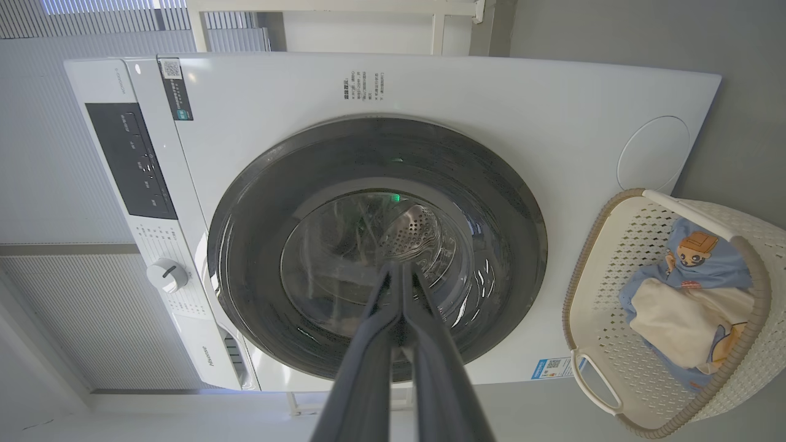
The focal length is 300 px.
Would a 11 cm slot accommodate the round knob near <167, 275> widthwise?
yes
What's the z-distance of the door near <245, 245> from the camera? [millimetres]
around 385 mm
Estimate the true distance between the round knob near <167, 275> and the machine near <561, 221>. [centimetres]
around 57.7 cm
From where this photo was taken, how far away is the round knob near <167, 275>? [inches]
around 16.9 in
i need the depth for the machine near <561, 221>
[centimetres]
around 43.6 cm
